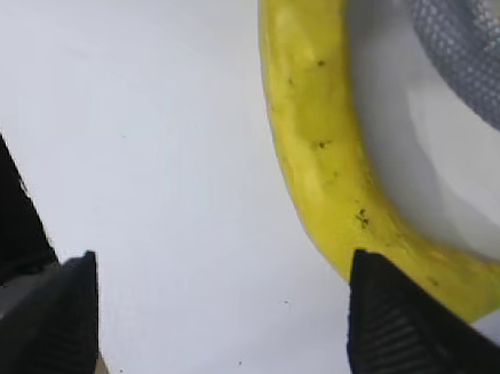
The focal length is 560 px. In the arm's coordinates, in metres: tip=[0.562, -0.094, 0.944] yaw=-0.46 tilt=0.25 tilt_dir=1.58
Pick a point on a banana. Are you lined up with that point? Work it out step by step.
Banana: pixel (315, 114)
Spot straight below the gripper: (248, 168)
Gap right in the picture ≈ 0.026 m
Gap up in the picture ≈ 0.029 m
Picture right, in the arm's axes = (cos(yaw), sin(yaw)) = (cos(-0.46), sin(-0.46)) = (0.896, -0.444)
Picture up, in the arm's axes = (-sin(yaw), cos(yaw)) = (0.444, 0.896)
Move = gap right × picture right + gap up × picture up = 0.026 × (0.896, -0.444) + 0.029 × (0.444, 0.896) = (0.036, 0.014) m
New position = tip + move = (0.562, -0.094) + (0.036, 0.014) = (0.598, -0.080) m
Length of the move = √(0.036² + 0.014²) = 0.039 m
Lined up (within 0.02 m)? 0.039 ≥ 0.02, so no
